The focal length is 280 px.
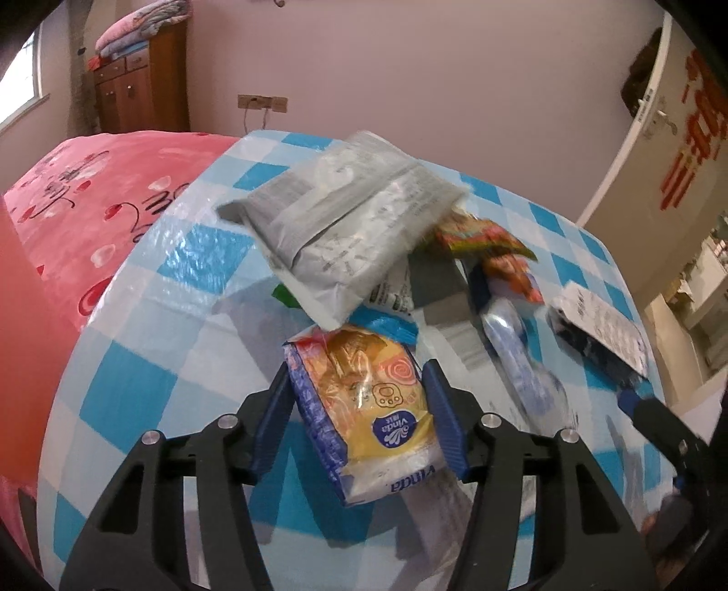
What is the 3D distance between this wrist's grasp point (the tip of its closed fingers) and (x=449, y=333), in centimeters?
5.7

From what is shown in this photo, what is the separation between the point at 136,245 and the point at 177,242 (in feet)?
0.126

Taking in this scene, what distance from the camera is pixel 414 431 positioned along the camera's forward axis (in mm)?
91

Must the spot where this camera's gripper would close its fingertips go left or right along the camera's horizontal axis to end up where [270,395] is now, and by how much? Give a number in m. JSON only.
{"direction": "left", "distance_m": 0.031}

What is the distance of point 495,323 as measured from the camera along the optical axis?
0.146m

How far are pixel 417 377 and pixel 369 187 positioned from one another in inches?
3.50

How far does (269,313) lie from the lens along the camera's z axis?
0.155 metres

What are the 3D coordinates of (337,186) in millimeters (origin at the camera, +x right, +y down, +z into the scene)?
(-11, -52, 126)

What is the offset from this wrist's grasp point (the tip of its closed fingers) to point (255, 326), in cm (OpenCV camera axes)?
(-5.9, -1.8, 1.8)

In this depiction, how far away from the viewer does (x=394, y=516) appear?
10.1 centimetres

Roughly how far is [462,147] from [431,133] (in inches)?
6.45

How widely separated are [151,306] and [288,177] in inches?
4.54

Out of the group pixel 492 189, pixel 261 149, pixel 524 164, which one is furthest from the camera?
pixel 524 164

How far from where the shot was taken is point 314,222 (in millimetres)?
116

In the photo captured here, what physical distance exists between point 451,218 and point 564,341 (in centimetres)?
14.7

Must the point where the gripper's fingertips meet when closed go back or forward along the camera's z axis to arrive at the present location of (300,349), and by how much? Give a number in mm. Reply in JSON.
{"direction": "back", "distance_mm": 19}

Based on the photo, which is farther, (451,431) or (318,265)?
(318,265)

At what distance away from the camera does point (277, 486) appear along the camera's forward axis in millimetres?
101

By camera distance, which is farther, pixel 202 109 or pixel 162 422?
pixel 202 109

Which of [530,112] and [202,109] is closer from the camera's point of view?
[530,112]

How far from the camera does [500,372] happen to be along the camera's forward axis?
134 millimetres

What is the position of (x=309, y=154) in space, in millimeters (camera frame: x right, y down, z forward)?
(-56, -158, 280)

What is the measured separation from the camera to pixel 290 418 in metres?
0.124

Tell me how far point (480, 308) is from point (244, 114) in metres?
1.730

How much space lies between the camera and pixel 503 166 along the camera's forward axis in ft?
3.663

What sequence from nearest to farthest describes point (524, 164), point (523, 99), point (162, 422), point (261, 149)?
point (162, 422), point (261, 149), point (523, 99), point (524, 164)

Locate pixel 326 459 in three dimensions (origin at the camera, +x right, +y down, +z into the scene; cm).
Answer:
(-1.2, 5.6, 8.4)
